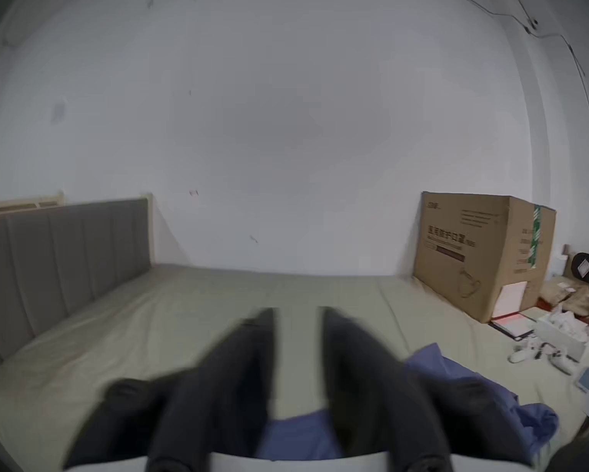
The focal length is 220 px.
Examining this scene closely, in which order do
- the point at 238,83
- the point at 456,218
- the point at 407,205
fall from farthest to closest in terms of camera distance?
the point at 407,205
the point at 238,83
the point at 456,218

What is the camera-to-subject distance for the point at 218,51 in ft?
2.93

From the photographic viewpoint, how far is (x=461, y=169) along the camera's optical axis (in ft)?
3.60

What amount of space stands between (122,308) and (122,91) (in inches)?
50.50

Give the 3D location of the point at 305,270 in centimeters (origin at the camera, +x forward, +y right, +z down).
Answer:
(116.9, 6.1, 18.4)

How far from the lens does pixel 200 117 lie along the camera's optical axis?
97.6cm

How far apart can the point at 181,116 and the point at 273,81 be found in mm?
531

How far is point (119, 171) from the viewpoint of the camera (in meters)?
0.99

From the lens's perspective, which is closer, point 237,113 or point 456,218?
point 456,218

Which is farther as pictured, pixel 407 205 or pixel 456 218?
pixel 407 205

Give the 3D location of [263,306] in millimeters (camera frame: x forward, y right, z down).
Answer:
(785, -113, 262)

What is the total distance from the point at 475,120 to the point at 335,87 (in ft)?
3.43

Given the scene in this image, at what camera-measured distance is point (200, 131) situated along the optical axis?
0.99m

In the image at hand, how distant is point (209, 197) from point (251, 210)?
234 millimetres

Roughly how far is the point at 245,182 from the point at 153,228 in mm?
596

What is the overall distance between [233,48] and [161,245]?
1.20 m

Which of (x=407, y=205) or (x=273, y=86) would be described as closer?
(x=273, y=86)

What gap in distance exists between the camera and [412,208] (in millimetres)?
1145

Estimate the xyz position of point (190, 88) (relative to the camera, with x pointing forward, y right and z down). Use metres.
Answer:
(0.934, -0.581, -0.800)

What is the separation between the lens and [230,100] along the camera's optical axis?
96.9 centimetres

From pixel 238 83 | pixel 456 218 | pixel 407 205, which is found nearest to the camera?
pixel 456 218

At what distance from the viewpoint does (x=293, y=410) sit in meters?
0.35

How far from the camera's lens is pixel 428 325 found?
65.3cm
